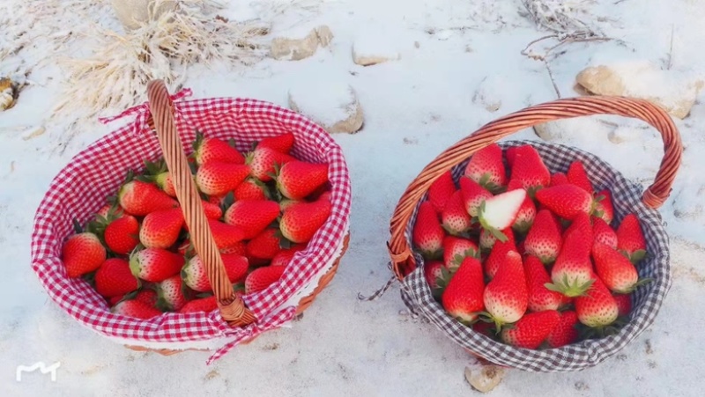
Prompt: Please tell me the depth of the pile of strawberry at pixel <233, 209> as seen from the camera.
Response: 676 mm

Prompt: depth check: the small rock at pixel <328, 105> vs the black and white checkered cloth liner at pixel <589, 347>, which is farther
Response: the small rock

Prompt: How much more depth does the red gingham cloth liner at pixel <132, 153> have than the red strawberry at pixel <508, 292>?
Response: 129 mm

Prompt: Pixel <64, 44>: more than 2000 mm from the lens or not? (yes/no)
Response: no

